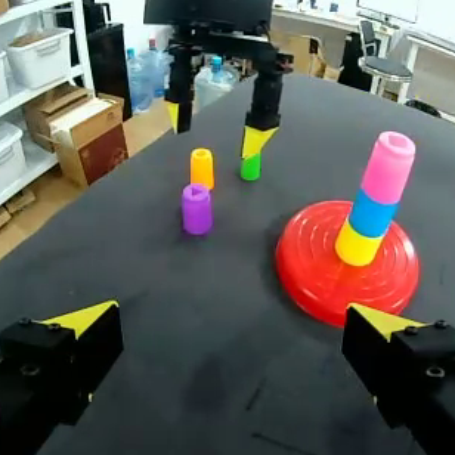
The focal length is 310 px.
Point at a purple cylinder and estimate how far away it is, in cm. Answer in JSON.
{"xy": [197, 197], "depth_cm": 35.3}
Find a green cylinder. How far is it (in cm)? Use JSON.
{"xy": [248, 166], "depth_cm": 45.3}
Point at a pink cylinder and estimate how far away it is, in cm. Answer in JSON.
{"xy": [387, 173], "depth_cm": 25.4}
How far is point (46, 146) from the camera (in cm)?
143.0
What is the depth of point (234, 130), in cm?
58.9
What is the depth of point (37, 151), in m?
1.451
